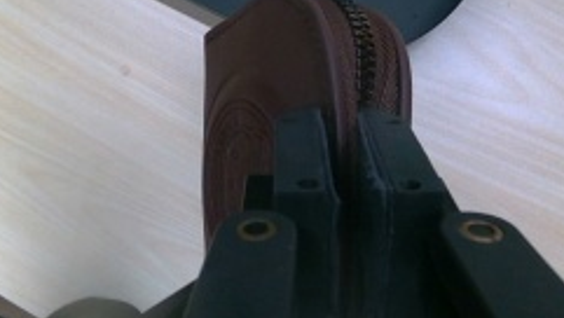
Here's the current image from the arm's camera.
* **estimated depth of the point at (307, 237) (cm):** 8
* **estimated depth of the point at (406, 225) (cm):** 8
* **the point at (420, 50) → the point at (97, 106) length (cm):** 18
